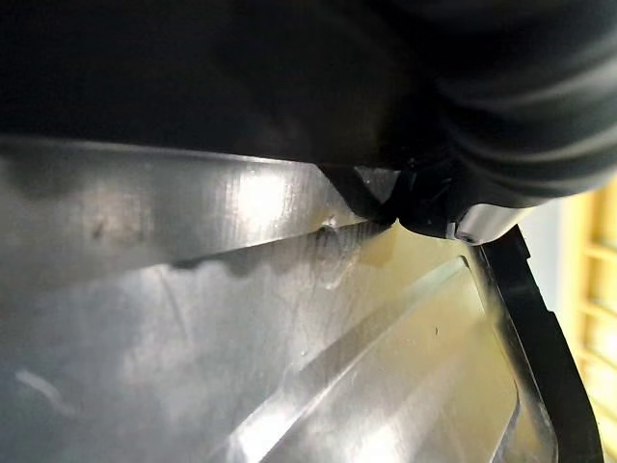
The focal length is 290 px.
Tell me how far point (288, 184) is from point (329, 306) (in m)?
0.03

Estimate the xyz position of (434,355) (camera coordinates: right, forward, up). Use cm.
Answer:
(4.5, 11.1, -4.4)

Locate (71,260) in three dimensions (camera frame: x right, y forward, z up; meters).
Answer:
(-0.031, 0.037, -0.003)

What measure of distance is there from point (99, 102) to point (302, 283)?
1.89 inches

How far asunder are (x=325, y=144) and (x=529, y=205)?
0.05m

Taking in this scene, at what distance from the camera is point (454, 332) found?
126mm

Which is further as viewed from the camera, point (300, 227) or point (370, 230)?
point (370, 230)

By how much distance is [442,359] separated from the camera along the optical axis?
0.375ft

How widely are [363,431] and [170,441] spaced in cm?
5.7

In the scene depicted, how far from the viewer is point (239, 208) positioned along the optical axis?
0.06 m

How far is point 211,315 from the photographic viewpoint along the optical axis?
52 mm

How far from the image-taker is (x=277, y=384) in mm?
62

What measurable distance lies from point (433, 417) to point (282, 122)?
0.11 m

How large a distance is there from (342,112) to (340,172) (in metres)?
0.02

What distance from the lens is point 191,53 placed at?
39 mm

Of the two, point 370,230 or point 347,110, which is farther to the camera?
point 370,230

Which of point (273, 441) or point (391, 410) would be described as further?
point (391, 410)

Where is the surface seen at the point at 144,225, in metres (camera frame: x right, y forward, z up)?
(-0.025, 0.043, 0.002)

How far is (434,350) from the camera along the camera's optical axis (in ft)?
0.37

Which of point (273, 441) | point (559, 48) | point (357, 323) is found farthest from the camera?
point (357, 323)

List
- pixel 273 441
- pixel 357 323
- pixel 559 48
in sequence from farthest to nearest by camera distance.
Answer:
pixel 357 323
pixel 273 441
pixel 559 48

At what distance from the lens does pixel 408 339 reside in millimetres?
101

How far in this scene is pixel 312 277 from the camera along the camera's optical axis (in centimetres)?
7.1
